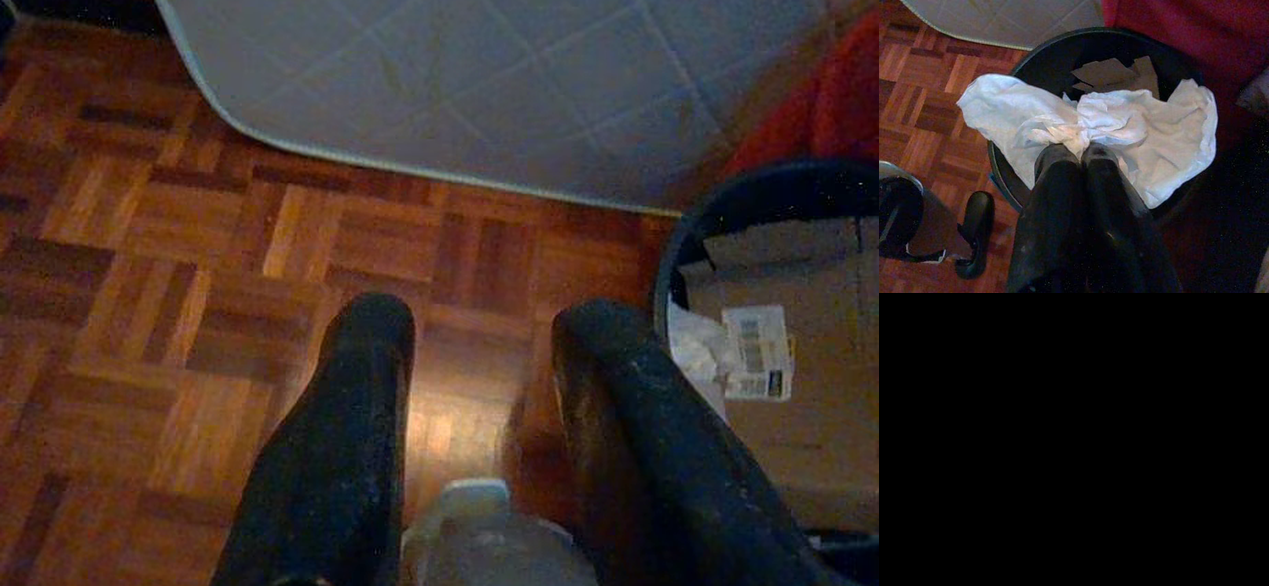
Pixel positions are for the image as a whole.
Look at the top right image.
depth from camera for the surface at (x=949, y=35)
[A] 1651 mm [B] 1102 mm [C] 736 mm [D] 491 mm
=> [C] 736 mm
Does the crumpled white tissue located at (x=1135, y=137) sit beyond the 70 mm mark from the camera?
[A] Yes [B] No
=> [A] Yes
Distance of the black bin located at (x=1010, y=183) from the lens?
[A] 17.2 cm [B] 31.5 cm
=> [B] 31.5 cm
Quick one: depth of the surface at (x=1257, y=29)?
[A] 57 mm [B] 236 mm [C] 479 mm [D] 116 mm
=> [B] 236 mm
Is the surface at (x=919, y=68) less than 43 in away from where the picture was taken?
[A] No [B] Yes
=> [B] Yes
